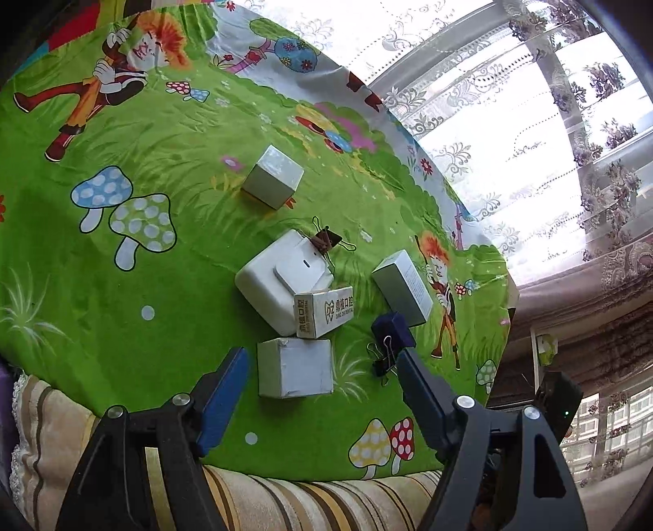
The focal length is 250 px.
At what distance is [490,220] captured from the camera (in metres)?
0.673

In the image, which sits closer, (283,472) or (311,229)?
(283,472)

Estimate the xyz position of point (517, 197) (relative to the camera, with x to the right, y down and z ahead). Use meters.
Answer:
(0.601, -0.260, 0.567)

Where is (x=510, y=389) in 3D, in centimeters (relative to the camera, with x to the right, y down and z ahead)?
(120.1, 68.3, 115.4)

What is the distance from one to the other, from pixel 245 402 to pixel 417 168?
1.822ft

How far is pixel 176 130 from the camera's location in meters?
0.187

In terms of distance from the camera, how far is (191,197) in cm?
18.1

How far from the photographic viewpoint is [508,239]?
715mm

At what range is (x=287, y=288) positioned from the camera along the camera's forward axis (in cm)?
18.4

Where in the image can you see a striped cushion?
(286, 503)

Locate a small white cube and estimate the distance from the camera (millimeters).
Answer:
(274, 178), 203 millimeters

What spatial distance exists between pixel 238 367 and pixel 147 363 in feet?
0.268

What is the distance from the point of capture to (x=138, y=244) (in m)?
0.143

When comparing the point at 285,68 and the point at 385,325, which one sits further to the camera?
the point at 285,68

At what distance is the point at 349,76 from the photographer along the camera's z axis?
0.387 meters

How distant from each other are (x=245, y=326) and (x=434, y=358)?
283 millimetres

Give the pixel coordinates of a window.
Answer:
[531,102]

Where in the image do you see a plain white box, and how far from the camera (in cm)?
(294, 368), 15.7 cm

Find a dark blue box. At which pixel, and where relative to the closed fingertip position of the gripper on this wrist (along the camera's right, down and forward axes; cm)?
(393, 327), offset (7.4, 1.2, 11.8)

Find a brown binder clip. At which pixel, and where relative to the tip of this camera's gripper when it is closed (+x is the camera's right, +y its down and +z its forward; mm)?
[327, 241], offset (5, -72, 96)

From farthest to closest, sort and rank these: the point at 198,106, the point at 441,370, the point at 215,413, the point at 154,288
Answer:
the point at 441,370 > the point at 198,106 > the point at 154,288 > the point at 215,413

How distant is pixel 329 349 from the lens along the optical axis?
0.180 m

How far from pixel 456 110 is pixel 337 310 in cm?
58.7
